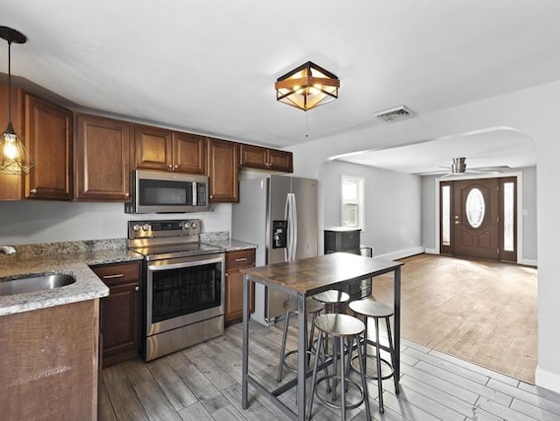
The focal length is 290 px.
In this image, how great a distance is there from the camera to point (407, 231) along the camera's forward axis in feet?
25.6

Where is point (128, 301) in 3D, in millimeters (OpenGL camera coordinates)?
(-1347, -802, -2488)

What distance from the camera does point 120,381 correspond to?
89.2 inches

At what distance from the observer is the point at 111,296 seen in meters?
2.39

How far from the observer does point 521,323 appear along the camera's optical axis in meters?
3.51

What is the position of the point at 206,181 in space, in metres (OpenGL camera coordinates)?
(-0.86, 0.33, -3.30)

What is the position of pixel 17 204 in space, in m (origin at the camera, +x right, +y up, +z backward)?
(-2.33, 0.05, -2.45)

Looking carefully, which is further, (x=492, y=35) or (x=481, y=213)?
(x=481, y=213)

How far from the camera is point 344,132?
3.64 meters

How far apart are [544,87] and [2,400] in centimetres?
403

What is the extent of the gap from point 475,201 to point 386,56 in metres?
7.26

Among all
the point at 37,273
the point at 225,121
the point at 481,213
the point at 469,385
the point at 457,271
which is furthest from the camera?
the point at 481,213

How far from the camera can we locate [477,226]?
24.8ft

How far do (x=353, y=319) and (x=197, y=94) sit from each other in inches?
85.9

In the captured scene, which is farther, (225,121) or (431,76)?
(225,121)

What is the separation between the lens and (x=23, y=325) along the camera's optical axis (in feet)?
4.65

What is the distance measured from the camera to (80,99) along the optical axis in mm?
2500

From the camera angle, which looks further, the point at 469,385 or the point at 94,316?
the point at 469,385

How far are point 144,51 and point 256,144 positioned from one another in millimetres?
2546

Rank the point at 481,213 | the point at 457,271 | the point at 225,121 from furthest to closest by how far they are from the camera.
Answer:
the point at 481,213 → the point at 457,271 → the point at 225,121

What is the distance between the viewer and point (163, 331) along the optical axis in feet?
8.63

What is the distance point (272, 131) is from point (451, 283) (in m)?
4.24

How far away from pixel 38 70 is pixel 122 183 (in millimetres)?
1084
